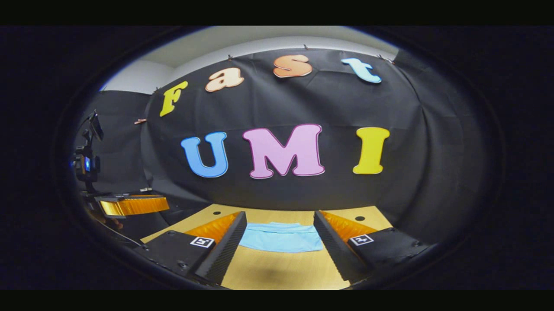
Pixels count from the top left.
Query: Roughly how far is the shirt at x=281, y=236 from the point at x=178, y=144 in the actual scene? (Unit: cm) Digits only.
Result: 80.0
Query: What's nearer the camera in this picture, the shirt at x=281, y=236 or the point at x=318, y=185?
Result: shirt at x=281, y=236
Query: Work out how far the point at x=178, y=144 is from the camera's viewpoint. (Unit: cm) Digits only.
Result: 65.6
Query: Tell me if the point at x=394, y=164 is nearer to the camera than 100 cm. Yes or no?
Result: yes
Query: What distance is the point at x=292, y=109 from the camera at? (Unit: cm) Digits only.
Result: 62.1
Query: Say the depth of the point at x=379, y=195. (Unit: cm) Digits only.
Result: 66.6
